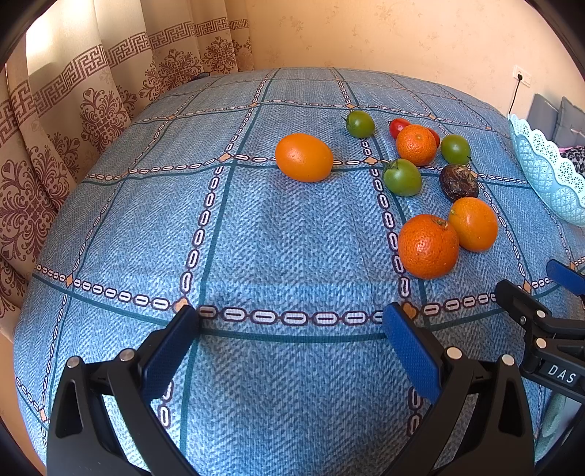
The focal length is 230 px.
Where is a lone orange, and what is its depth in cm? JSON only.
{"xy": [304, 156], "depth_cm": 14.7}
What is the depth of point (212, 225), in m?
0.144
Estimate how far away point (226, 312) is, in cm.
11.2
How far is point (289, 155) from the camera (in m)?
0.149
